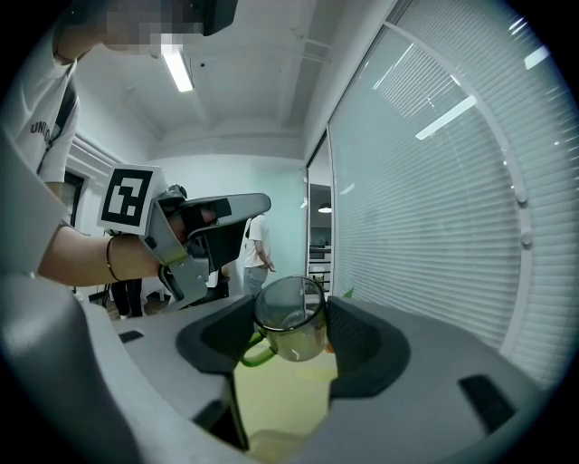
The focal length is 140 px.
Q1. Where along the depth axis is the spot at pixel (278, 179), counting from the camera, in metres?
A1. The depth is 1.832m.

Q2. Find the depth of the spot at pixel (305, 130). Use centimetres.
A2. Somewhere near 182.2cm.

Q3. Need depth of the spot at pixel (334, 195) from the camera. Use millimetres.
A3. Roughly 1089mm.

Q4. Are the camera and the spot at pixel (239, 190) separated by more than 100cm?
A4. Yes

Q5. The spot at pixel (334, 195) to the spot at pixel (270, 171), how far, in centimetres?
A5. About 112.6cm, straight-line.

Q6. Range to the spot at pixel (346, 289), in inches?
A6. The spot at pixel (346, 289) sits about 34.6in away.

